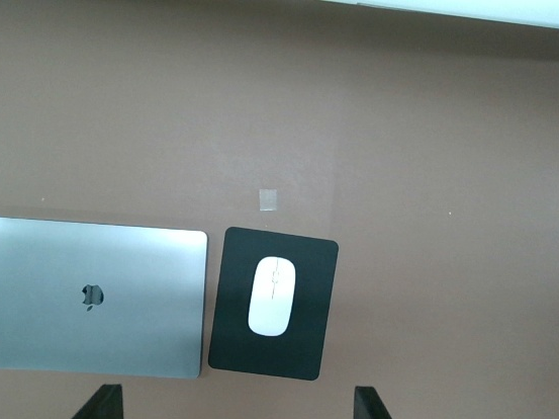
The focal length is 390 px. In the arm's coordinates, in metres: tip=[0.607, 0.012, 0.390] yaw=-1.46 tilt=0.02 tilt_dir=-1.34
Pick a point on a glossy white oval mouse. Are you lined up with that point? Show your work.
Glossy white oval mouse: at (271, 296)
Where the gripper would land: (250, 267)
Error right in the image ≈ 0.029 m
Error up in the image ≈ -0.041 m
Image right, in the arm's axes = (cos(yaw), sin(yaw)) = (cos(-1.46), sin(-1.46)) = (0.111, -0.994)
Image up, in the arm's axes = (-sin(yaw), cos(yaw)) = (0.994, 0.111)
Move = error right × image right + error up × image up = 0.029 × (0.111, -0.994) + (-0.041) × (0.994, 0.111) = (-0.038, -0.033) m
Goal = tip + move = (0.607, 0.012) + (-0.038, -0.033) = (0.569, -0.021) m
Distance to move = √((-0.038)² + (-0.033)²) = 0.050 m
Lined up (within 0.02 m)? 0.050 ≥ 0.02, so no
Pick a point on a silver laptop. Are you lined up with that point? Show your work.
Silver laptop: at (93, 300)
Where the gripper would land: (250, 267)
Error right in the image ≈ -0.220 m
Error up in the image ≈ -0.038 m
Image right, in the arm's axes = (cos(yaw), sin(yaw)) = (cos(-1.46), sin(-1.46)) = (0.111, -0.994)
Image up, in the arm's axes = (-sin(yaw), cos(yaw)) = (0.994, 0.111)
Move = error right × image right + error up × image up = -0.220 × (0.111, -0.994) + (-0.038) × (0.994, 0.111) = (-0.062, 0.214) m
Goal = tip + move = (0.607, 0.012) + (-0.062, 0.214) = (0.545, 0.226) m
Distance to move = √((-0.062)² + 0.214²) = 0.223 m
Lined up (within 0.02 m)? 0.223 ≥ 0.02, so no
